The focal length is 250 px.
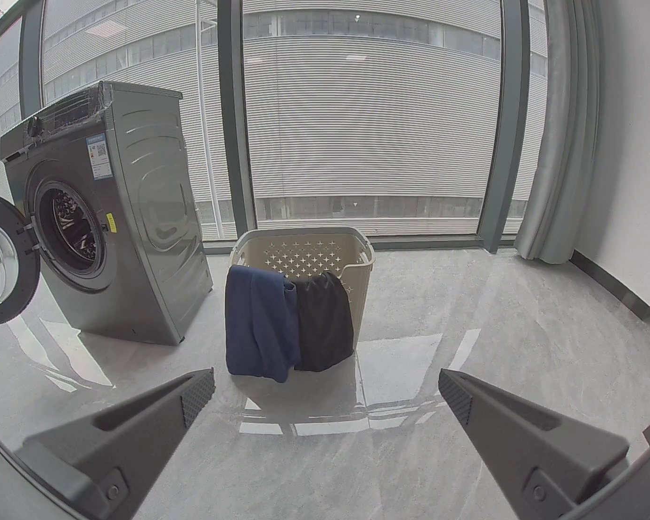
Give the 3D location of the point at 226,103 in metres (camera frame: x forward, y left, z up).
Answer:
(0.921, 0.443, 0.701)

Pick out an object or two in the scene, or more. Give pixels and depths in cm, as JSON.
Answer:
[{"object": "basket", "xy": [306, 256], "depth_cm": 83.8}]

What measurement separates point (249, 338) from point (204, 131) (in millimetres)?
1090

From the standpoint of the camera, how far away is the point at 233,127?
980 millimetres

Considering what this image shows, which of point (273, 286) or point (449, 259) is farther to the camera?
point (449, 259)

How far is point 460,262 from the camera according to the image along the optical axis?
4.265ft

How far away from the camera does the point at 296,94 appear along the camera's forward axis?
105.7cm

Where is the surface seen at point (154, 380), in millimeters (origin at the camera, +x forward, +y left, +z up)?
(642, 545, -395)

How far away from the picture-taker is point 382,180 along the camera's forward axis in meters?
1.315

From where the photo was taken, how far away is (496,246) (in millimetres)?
1380

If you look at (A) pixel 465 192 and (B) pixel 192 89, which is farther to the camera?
(A) pixel 465 192

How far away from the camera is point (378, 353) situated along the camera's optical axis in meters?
0.780

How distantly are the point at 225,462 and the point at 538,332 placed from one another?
1.170 m

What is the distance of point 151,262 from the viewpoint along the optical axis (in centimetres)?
62.7

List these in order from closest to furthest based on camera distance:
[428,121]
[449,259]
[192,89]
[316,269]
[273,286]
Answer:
[273,286]
[316,269]
[192,89]
[428,121]
[449,259]

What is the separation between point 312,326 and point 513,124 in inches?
57.76

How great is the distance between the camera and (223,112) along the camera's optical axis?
941mm

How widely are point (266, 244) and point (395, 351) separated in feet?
1.851
